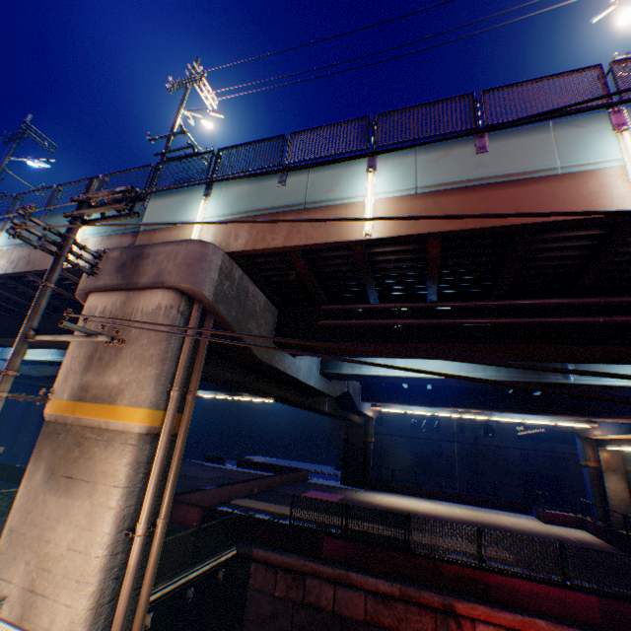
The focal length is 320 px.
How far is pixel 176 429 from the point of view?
7496 mm

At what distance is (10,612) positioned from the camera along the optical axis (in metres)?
6.00

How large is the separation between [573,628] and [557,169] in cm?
1331

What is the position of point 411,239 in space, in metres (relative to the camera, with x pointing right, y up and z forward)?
(2.19, 1.74, 7.18)

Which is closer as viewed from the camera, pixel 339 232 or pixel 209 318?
pixel 339 232

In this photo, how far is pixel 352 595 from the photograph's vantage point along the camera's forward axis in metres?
11.8

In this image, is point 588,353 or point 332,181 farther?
point 588,353

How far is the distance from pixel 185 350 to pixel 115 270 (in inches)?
126

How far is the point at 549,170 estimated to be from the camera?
656 centimetres

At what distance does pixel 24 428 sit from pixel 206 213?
91701mm

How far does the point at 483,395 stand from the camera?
2309 cm

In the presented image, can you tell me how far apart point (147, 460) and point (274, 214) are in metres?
6.62

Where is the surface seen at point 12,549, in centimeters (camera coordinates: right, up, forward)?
(-623, -482, 649)

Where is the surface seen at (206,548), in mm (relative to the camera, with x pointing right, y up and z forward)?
(-4378, -9371, 12680)

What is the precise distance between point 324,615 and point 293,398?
8397 mm

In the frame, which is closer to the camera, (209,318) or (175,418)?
(175,418)

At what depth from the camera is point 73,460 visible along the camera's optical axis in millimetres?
6820

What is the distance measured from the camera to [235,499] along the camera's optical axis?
21.4 metres

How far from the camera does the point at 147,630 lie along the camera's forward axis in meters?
13.6

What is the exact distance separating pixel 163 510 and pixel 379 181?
8996mm

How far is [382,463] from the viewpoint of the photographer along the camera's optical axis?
42.5 m
